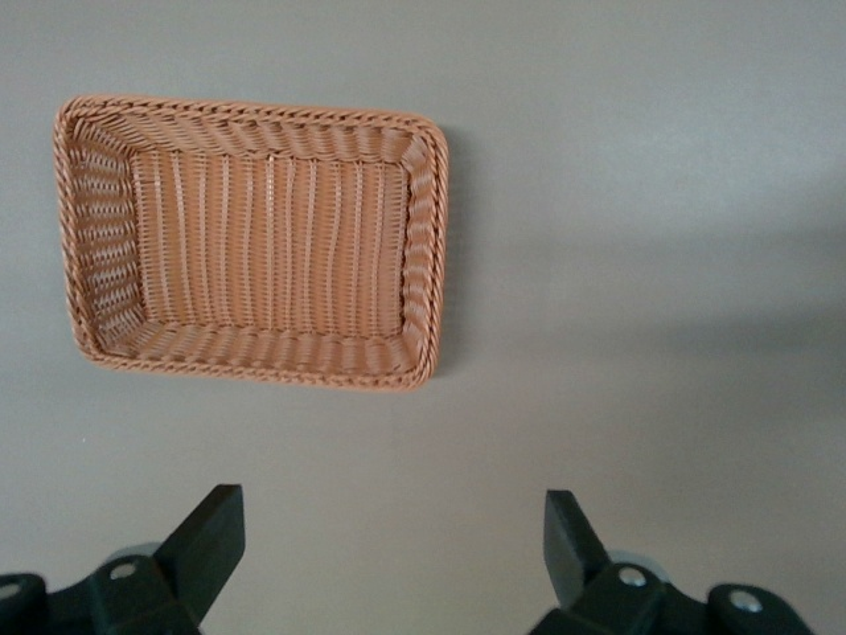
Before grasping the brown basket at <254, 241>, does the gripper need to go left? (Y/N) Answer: Y
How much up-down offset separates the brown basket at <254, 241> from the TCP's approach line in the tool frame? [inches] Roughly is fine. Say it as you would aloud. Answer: Up by four inches
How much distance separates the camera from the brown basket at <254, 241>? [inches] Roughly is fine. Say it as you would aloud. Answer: Twenty inches
